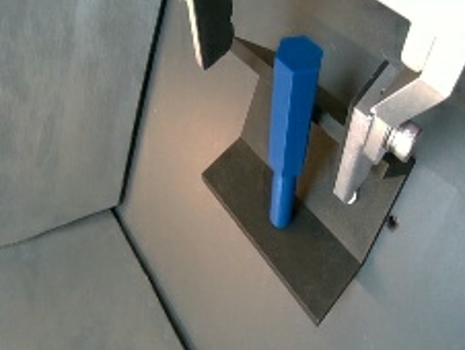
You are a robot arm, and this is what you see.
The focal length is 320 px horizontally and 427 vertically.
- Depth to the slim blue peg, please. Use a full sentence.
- The range from the camera to the slim blue peg is 0.141 meters.
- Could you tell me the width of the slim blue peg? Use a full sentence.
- The breadth of the slim blue peg is about 0.020 meters.
